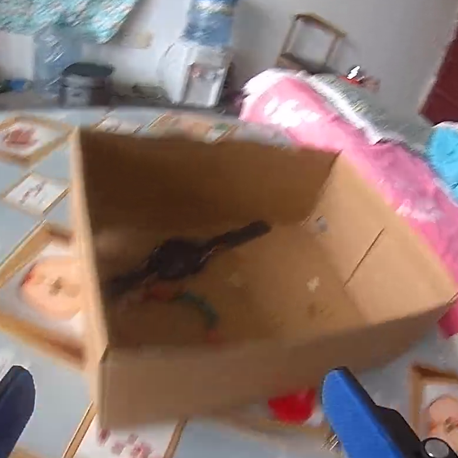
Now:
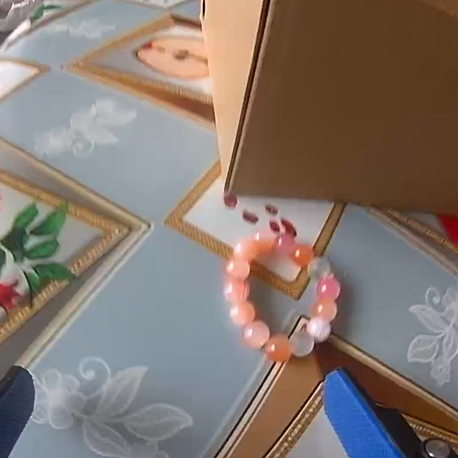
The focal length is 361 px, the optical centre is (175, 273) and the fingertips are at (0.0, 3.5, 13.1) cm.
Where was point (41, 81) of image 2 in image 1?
out of view
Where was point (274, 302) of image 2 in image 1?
out of view
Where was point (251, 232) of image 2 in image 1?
out of view
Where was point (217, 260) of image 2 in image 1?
out of view
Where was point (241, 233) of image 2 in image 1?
out of view
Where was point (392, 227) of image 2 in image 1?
[224, 429]
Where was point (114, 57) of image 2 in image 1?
[4, 294]
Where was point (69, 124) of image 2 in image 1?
out of view
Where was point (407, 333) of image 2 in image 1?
out of view
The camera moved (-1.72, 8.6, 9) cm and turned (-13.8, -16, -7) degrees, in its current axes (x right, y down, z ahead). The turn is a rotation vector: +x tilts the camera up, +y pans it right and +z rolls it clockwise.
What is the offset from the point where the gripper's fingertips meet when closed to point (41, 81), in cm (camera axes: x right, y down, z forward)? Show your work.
Same point in image 1: out of view, so can't triangulate
Estimated depth: about 20.5 cm
Right of the camera: about -8.9 cm
Down from the camera: about -12.9 cm
From the fingertips = (right, down, depth) - fingertips = (-8.9, -12.9, 20.5) - (0.0, 3.5, 13.1) = (-8.9, -16.4, 7.4) cm
Is that point where the fingertips would close? no
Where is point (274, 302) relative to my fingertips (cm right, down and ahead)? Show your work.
Same point in image 1: out of view, so can't triangulate
Estimated depth: about 14.2 cm
Right of the camera = (x - centre x) * depth / focal length = (274 - 175) * 14.2 / 361 = 3.9 cm
Down from the camera = (y - centre y) * depth / focal length = (302 - 273) * 14.2 / 361 = 1.1 cm
From the fingertips = (right, down, depth) - fingertips = (3.9, 1.1, 14.2) - (0.0, 3.5, 13.1) = (3.9, -2.4, 1.1) cm
Is that point where the fingertips would close? no
